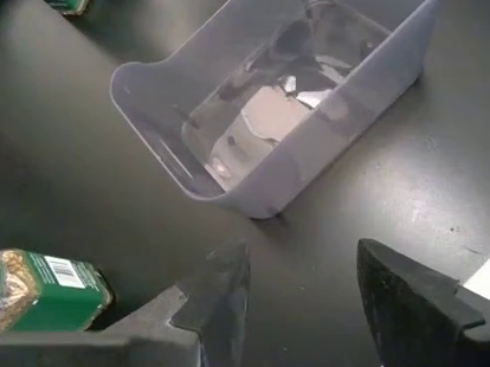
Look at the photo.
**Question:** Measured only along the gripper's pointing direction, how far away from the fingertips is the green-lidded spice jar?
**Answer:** Approx. 0.095 m

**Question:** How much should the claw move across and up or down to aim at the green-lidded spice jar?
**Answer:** Left by 0.163 m, down by 0.080 m

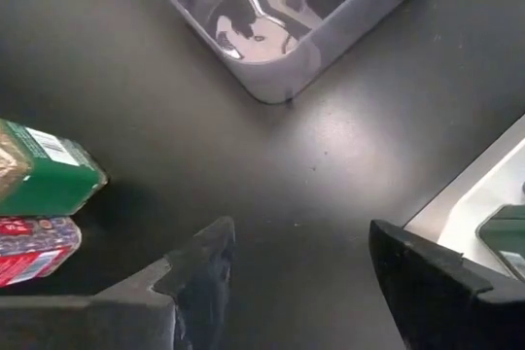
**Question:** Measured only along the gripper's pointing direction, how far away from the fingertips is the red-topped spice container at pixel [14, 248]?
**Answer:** Approx. 0.058 m

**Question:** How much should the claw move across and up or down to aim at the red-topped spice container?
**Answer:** Left by 0.160 m, down by 0.045 m

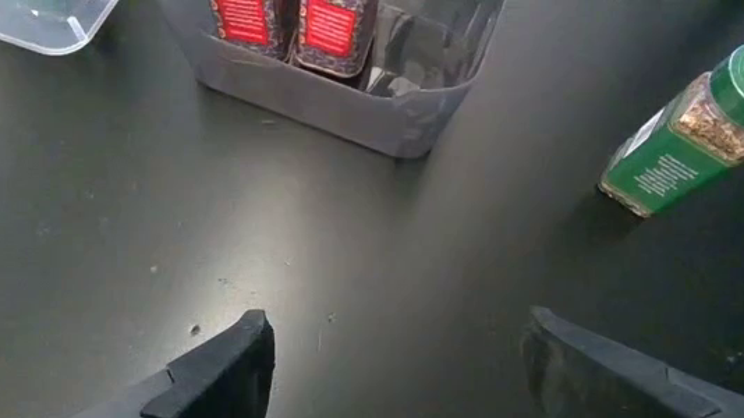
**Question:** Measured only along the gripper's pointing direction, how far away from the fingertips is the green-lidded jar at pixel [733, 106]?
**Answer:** Approx. 0.144 m

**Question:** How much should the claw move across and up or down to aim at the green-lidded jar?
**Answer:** Right by 0.182 m, up by 0.049 m

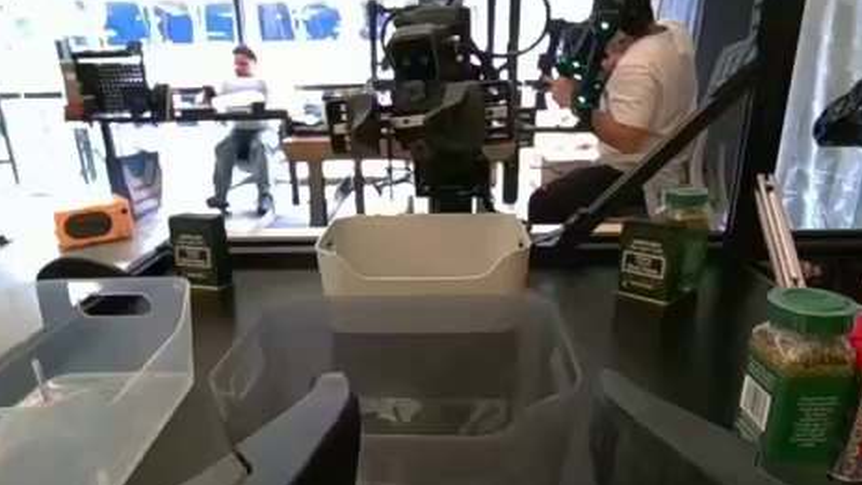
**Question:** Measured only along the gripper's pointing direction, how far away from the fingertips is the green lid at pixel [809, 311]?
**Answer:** Approx. 0.230 m

